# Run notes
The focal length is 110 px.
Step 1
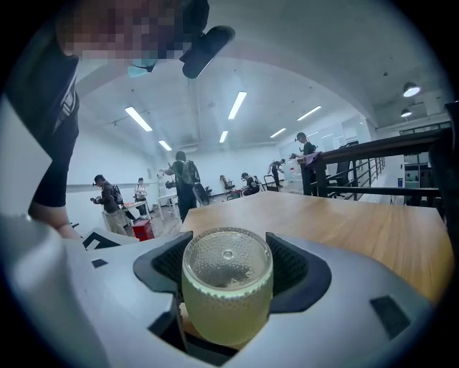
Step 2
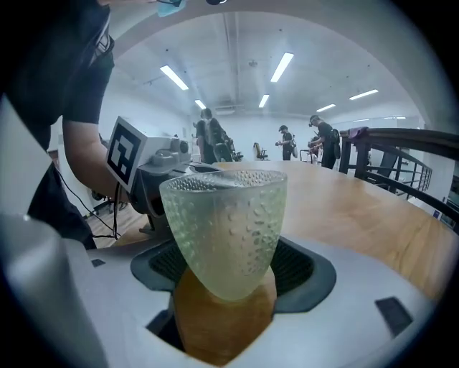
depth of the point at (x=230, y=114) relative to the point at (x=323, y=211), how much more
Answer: 5.11 m
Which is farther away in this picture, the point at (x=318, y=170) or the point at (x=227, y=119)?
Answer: the point at (x=227, y=119)
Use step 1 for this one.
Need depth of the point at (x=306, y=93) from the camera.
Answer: 2.85 m
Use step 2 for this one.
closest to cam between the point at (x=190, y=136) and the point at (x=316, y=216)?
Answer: the point at (x=316, y=216)
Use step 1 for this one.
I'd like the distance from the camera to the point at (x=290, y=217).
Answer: 0.45 m
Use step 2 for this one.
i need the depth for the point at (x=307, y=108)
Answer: 4.23 m
